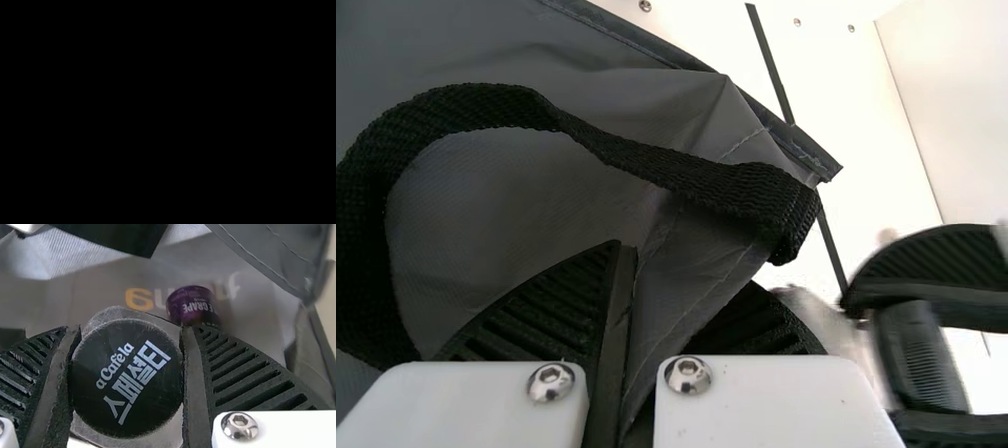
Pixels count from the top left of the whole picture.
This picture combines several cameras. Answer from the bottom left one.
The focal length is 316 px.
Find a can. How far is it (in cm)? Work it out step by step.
Pixel: (192, 303)
Edges: (166, 306), (212, 304)
Size in the image = √((212 - 166)² + (306 - 304)²) = 46 px
Real size ≈ 5.0 cm
Distance = focal length · real size / size in the image = 316 · 5.0 / 46 = 34.3 cm
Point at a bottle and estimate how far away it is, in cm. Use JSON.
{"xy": [126, 381], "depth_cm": 9.9}
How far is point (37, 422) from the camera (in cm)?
7.2
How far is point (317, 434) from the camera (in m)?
0.062
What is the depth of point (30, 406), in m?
0.077
